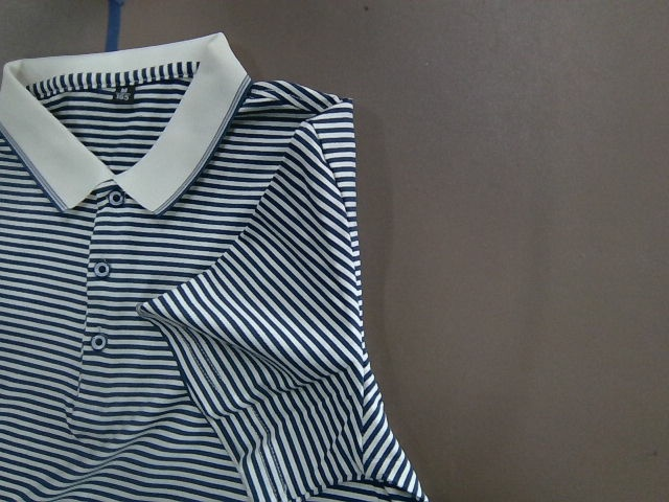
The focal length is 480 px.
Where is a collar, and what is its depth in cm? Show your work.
Position in the image: (64, 166)
Edge pixels: (117, 51), (138, 202)
Apparent size = sqrt((138 - 117)^2 + (202 - 51)^2) = 152 px
Physical size ≈ 11.1 cm
Depth = focal length * physical size / apparent size = 480 * 11.1 / 152 = 35.1 cm
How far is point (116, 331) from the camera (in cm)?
32.6
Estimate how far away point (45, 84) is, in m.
0.346
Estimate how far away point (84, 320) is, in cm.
33.1
